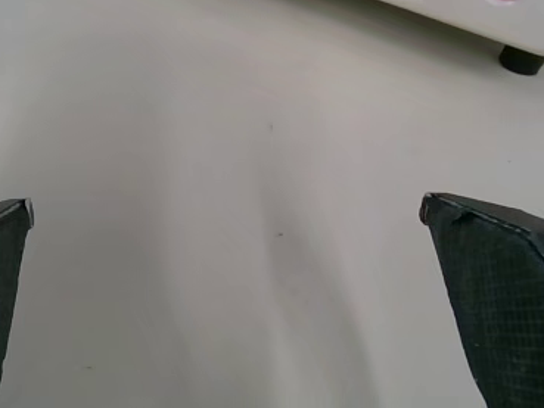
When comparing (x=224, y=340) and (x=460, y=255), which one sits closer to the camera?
(x=460, y=255)

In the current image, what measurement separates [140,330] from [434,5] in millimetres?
176

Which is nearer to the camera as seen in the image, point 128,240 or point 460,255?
point 460,255

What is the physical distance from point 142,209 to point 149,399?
0.206 feet

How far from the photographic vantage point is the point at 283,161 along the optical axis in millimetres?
203

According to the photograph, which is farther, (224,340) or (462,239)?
(224,340)

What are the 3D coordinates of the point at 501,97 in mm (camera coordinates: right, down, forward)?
(96, -45, 253)

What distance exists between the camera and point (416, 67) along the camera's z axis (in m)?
0.262

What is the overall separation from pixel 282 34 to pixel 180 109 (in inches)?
3.13

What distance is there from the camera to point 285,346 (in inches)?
5.89

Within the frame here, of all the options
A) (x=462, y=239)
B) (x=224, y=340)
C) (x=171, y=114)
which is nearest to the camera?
(x=462, y=239)

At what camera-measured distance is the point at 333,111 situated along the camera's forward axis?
231 mm

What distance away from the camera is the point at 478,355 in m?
0.089

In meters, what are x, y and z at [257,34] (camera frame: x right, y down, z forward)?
(-0.007, -0.079, 0.269)

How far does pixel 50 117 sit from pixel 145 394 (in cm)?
11.6

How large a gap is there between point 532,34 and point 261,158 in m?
0.119

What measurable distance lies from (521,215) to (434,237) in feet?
0.064

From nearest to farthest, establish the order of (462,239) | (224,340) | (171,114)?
(462,239) < (224,340) < (171,114)

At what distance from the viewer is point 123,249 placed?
6.54 inches

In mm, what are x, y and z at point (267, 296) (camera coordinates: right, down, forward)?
(-2, 25, 161)

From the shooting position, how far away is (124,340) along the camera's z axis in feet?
0.475

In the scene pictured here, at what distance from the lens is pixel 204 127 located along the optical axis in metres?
0.211

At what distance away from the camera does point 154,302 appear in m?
0.155
